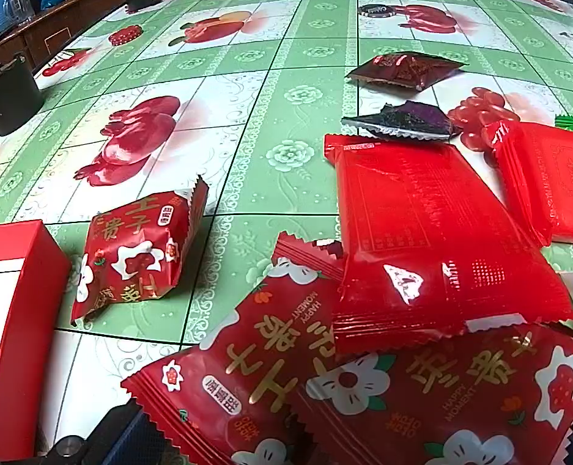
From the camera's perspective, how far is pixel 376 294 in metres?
0.087

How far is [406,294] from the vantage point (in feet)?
0.281

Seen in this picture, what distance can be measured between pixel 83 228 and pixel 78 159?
69mm

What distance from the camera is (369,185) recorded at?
0.124 meters

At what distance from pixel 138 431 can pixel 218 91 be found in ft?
0.687

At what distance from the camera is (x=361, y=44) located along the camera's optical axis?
10.39 inches

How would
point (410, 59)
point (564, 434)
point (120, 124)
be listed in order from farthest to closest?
1. point (120, 124)
2. point (410, 59)
3. point (564, 434)

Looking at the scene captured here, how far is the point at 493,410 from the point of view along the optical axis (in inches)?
2.49

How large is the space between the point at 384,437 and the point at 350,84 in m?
0.207

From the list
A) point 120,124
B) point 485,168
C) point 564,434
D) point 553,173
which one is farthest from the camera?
point 120,124

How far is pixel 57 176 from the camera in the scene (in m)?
0.207

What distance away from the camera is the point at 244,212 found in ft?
0.528

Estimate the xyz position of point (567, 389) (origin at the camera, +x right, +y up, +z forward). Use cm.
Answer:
(6.3, -3.6, 6.2)

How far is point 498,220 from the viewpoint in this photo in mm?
105

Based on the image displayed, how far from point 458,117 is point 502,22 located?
0.230 m

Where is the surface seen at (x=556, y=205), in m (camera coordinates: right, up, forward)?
(0.104, 0.012, 0.119)

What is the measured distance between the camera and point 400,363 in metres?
0.076

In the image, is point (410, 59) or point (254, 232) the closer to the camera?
point (254, 232)

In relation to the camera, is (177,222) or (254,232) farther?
(254,232)

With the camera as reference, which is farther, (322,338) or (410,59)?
(410,59)

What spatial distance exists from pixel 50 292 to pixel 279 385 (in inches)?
4.55

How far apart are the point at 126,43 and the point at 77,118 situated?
0.513ft

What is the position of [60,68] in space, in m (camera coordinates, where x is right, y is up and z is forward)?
(-0.278, 0.195, 0.361)
